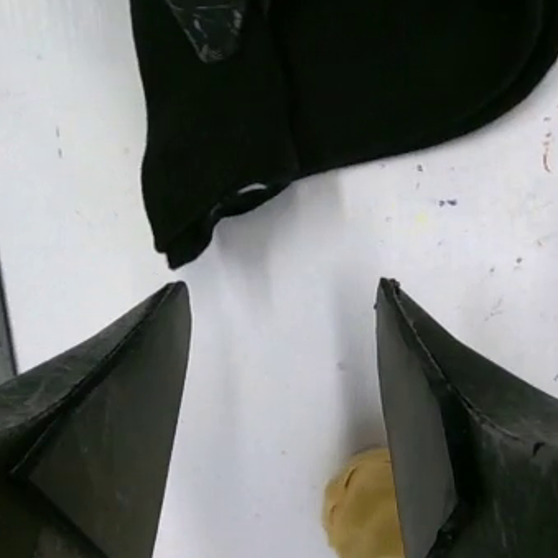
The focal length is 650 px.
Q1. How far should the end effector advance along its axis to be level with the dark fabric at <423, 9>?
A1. 11.2 centimetres in the pointing direction.

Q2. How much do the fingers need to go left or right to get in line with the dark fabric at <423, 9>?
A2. For the dark fabric at <423, 9>: 4.5 centimetres right.

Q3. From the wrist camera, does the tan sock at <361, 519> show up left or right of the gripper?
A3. Right!

